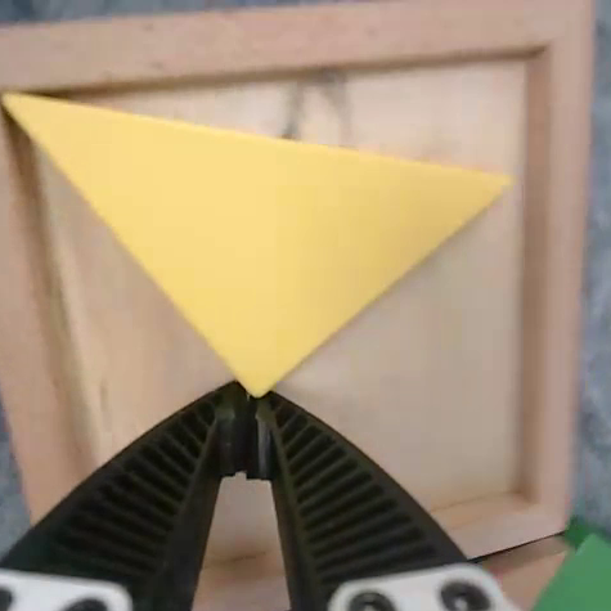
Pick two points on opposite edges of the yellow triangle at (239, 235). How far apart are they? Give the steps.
Actual size ≈ 4.4 cm
Edges: (219, 356), (256, 136)
Size in the image = √((256 - 219)² + (356 - 136)²) = 223 px
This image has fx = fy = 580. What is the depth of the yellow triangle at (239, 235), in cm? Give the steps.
Distance from the camera = focal length · actual size / size in the image = 580 · 4.4 / 223 = 11.4 cm
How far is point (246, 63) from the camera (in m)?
0.11
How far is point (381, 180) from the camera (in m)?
0.12
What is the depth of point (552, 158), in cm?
12.6
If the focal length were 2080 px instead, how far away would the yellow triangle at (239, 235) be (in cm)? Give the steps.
Distance from the camera = focal length · actual size / size in the image = 2080 · 4.4 / 223 = 41.0 cm
